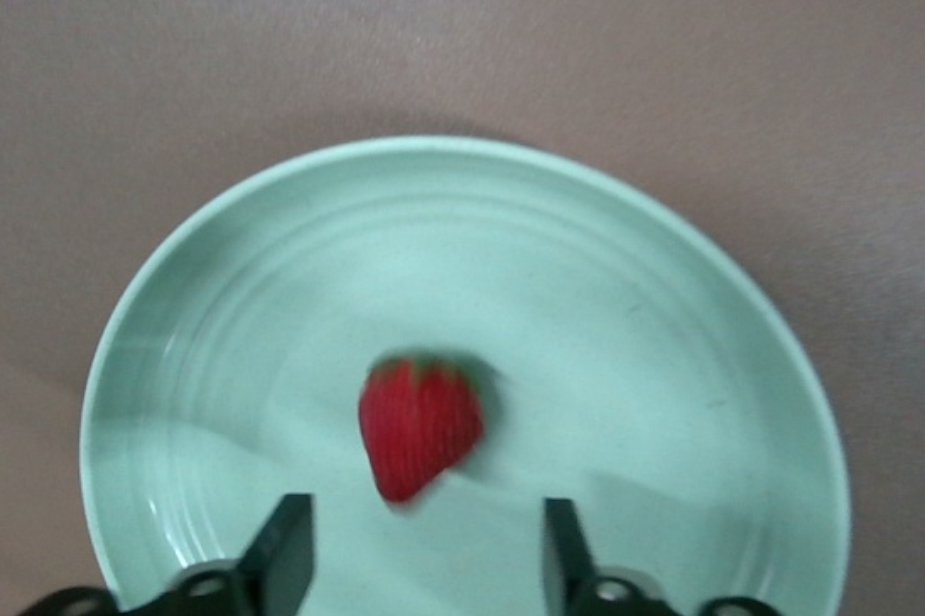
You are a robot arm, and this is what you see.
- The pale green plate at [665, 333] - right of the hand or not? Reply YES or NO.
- YES
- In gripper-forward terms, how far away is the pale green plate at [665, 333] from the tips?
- 7 millimetres or so.
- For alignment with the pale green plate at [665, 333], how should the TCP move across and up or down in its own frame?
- It's 61 millimetres right and 55 millimetres up in the gripper's frame.
